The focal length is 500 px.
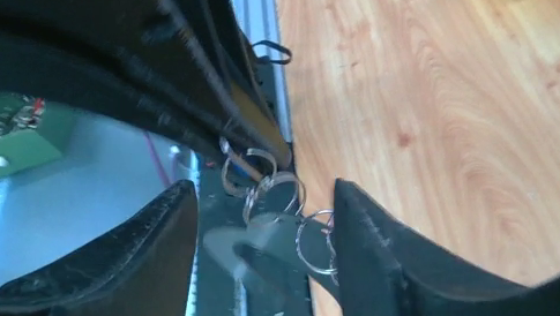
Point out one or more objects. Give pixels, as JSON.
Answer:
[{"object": "rings", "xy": [314, 245]}, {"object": "keyring", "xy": [275, 239]}]

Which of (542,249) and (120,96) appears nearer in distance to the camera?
(120,96)

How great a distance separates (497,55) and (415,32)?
101 mm

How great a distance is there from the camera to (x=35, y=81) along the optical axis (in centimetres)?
10.7

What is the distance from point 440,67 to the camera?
526mm

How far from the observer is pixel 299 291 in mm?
453

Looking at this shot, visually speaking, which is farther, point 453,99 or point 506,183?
point 453,99

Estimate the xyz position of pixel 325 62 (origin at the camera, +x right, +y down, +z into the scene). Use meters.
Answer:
(0.055, -0.117, 0.606)

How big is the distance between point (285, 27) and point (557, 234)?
0.43m

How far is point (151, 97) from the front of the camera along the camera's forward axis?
12.9 cm

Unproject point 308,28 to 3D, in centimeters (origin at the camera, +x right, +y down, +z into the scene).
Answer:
(3.8, -17.4, 65.7)

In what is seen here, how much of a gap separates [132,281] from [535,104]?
0.46 m

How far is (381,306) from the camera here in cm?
8.5

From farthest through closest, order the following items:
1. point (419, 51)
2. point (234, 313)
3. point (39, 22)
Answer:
point (419, 51)
point (234, 313)
point (39, 22)

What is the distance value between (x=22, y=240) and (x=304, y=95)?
0.42 m

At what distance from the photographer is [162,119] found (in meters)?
0.13

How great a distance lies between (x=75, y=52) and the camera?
107 mm

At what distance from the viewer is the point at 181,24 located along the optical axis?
0.11 metres
